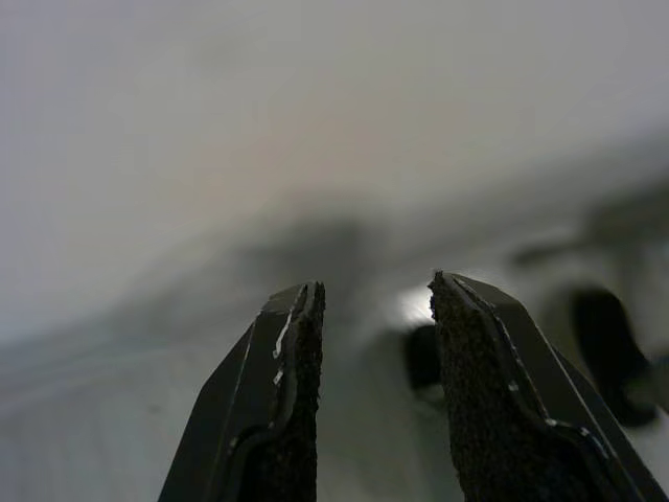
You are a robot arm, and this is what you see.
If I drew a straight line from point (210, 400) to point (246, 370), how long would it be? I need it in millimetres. 7 mm
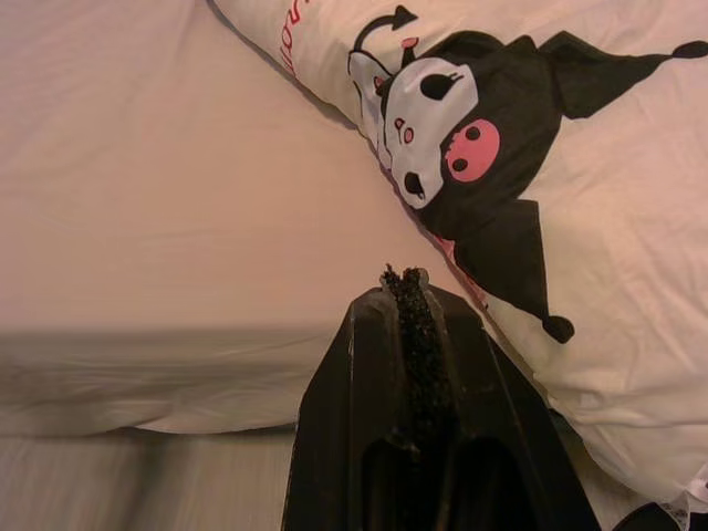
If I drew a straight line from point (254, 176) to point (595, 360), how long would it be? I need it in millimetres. 297 mm
